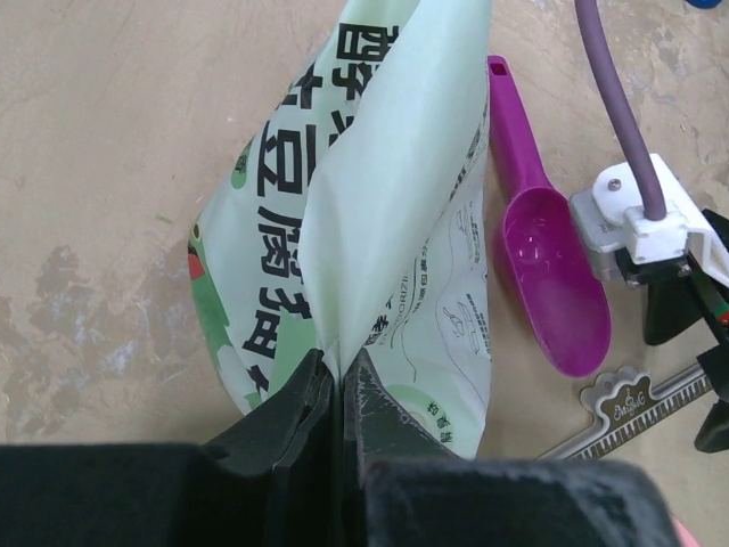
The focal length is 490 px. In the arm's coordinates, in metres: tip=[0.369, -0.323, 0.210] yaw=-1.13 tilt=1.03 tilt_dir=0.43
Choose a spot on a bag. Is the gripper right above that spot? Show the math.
Bag: at (337, 253)
Where the gripper would land: (349, 369)
Offset right in the image ≈ 0.000 m
Offset up in the image ≈ 0.028 m
Image right, in the arm's axes = (cos(yaw), sin(yaw)) = (cos(-1.13), sin(-1.13)) = (0.427, -0.904)
Image up, in the arm's axes = (-sin(yaw), cos(yaw)) = (0.904, 0.427)
Move = offset right * image right + offset up * image up = 0.000 * (0.427, -0.904) + 0.028 * (0.904, 0.427) = (0.025, 0.012) m
New position = tip + move = (0.369, -0.323) + (0.025, 0.012) = (0.394, -0.311) m
Length of the move = sqrt(0.025^2 + 0.012^2) = 0.028 m
Lined up (within 0.02 m)? 0.028 >= 0.02, so no
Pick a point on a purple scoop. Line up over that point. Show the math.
Purple scoop: at (539, 251)
Where the gripper would land: (349, 369)
Offset right in the image ≈ 0.130 m
Offset up in the image ≈ 0.080 m
Image right, in the arm's axes = (cos(yaw), sin(yaw)) = (cos(-1.13), sin(-1.13)) = (0.427, -0.904)
Image up, in the arm's axes = (-sin(yaw), cos(yaw)) = (0.904, 0.427)
Move = offset right * image right + offset up * image up = 0.130 * (0.427, -0.904) + 0.080 * (0.904, 0.427) = (0.128, -0.083) m
New position = tip + move = (0.369, -0.323) + (0.128, -0.083) = (0.497, -0.406) m
Length of the move = sqrt(0.128^2 + (-0.083)^2) = 0.153 m
Lined up before the move (within 0.02 m)? 0.153 >= 0.02, so no
